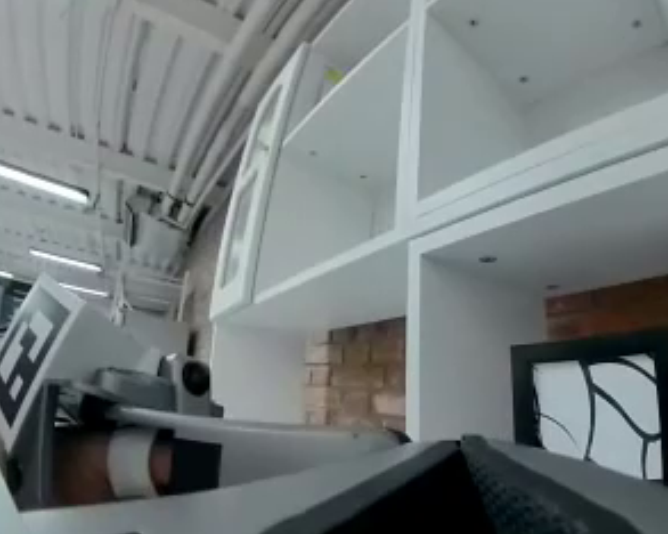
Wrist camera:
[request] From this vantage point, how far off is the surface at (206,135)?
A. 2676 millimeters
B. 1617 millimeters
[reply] A
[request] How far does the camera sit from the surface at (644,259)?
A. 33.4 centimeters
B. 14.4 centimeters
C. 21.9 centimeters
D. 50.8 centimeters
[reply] C
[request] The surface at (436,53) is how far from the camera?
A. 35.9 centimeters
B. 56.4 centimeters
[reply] A
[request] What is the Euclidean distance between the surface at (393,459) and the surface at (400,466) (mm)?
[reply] 5 millimeters
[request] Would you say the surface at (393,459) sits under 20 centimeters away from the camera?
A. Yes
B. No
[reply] A
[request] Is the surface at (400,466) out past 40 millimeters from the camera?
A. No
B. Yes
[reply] B
